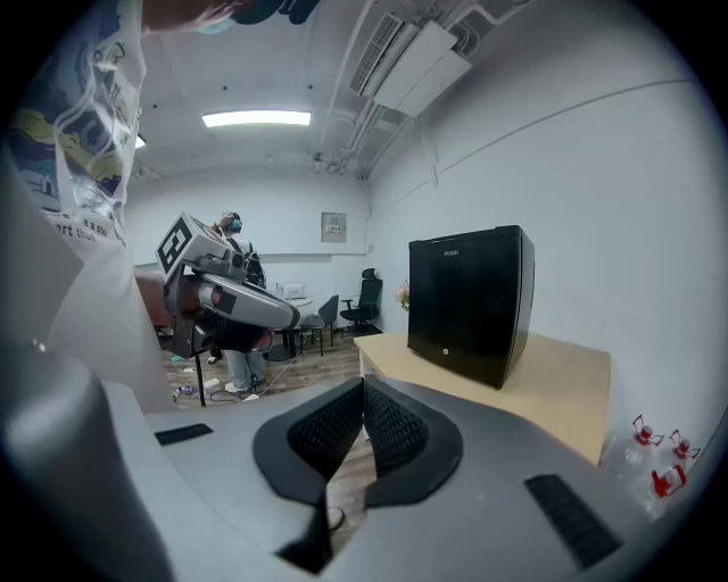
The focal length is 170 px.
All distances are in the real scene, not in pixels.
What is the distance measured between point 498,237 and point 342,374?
1.86 meters

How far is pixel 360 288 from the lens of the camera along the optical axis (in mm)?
3330

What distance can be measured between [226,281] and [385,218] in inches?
109.90

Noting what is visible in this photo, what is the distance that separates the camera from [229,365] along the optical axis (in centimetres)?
133.3

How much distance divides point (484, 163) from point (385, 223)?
1746 mm

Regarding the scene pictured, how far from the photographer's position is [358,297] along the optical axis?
333.0 cm

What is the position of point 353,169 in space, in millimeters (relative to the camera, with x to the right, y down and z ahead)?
(-254, -2396, 2937)

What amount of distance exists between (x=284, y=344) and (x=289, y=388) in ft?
3.50

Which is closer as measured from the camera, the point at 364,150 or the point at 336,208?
the point at 364,150

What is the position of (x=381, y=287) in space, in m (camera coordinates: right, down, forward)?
(0.258, -0.096, 2.869)

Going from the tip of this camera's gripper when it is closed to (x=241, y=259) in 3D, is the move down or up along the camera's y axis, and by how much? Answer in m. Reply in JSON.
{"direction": "up", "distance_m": 0.096}

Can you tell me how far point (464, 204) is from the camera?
4.187 feet

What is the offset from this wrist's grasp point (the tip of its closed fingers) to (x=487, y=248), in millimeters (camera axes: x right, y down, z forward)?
(355, -181, 322)

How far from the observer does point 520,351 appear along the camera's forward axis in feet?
1.69

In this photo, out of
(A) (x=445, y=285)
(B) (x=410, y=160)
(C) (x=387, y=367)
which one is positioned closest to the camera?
(A) (x=445, y=285)

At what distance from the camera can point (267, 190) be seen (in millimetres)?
2552

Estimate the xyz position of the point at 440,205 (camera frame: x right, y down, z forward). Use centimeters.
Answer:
(74.6, -87.9, 154.1)

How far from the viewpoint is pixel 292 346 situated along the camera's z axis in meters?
2.19

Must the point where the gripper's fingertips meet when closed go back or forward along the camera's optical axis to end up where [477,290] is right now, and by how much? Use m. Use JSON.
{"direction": "forward", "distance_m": 0.361}

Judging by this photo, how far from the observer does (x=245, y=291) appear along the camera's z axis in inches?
5.49

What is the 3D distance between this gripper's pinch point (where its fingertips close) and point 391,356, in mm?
661

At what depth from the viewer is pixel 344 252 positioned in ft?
10.35

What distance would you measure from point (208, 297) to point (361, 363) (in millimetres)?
893

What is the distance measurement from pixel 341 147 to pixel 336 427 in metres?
3.35

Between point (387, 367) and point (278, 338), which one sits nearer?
point (387, 367)

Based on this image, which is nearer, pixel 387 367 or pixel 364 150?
pixel 387 367

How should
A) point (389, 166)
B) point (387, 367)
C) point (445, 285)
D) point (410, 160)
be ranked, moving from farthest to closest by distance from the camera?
point (389, 166)
point (410, 160)
point (387, 367)
point (445, 285)
